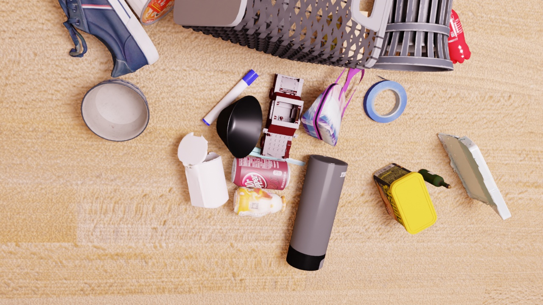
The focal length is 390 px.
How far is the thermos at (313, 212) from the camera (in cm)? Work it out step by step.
Edge pixels: (329, 156), (304, 270)
Physical size across the line of sight ≈ 25.1 cm
Size in pixels = √((329 - 304)² + (270 - 156)²) = 117 px
Depth = focal length · physical size / size in pixels = 390 · 25.1 / 117 = 83.7 cm
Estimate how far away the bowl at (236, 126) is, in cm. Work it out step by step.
Edge pixels: (242, 97), (242, 157)
Physical size across the line of sight ≈ 11.9 cm
Size in pixels = 157 - 97 = 60 px
Depth = focal length · physical size / size in pixels = 390 · 11.9 / 60 = 77.3 cm
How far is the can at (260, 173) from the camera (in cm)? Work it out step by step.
Edge pixels: (231, 169), (290, 176)
Physical size across the line of sight ≈ 12.1 cm
Size in pixels = √((290 - 231)² + (176 - 169)²) = 59 px
Depth = focal length · physical size / size in pixels = 390 · 12.1 / 59 = 80.0 cm
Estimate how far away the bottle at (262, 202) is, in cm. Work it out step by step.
Edge pixels: (233, 200), (285, 204)
Physical size across the line of sight ≈ 11.0 cm
Size in pixels = √((285 - 233)² + (204 - 200)²) = 52 px
Depth = focal length · physical size / size in pixels = 390 · 11.0 / 52 = 82.5 cm
